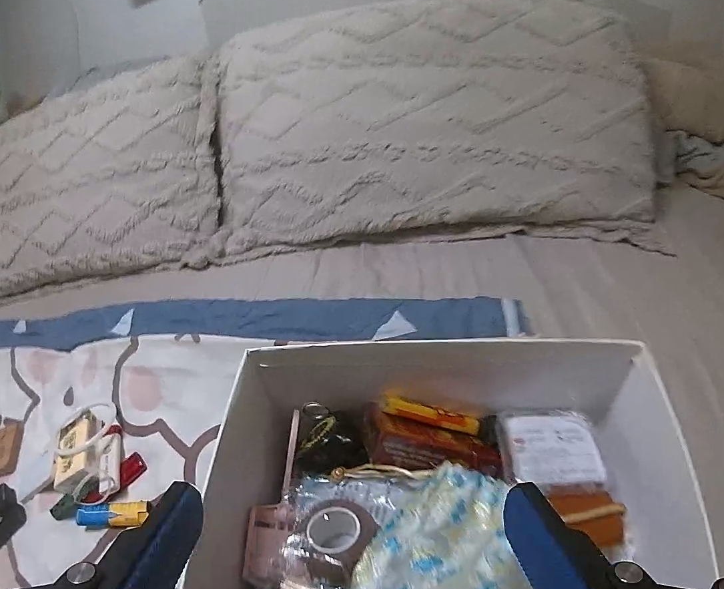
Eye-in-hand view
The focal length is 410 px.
Which lies at the greater depth: pixel (369, 351) or the white cardboard box located at (679, 443)?
=> Pixel (369, 351) sits farther back.
What depth would a depth sensor at the camera report for the blue-flowered fabric pouch located at (439, 573)?
=> 15.5 centimeters from the camera.
How far does the camera sit from pixel (269, 364)?
=> 25.9 centimeters or so.
the depth at pixel (399, 304)?
=> I'd estimate 41.2 centimeters.
Pixel (77, 345) vs pixel (670, 214): is the first one farther from the camera?
=> No.
What's the spatial distance between pixel (366, 157) and the white cardboard box located at (679, 443)?
=> Estimated: 48.0 centimeters.
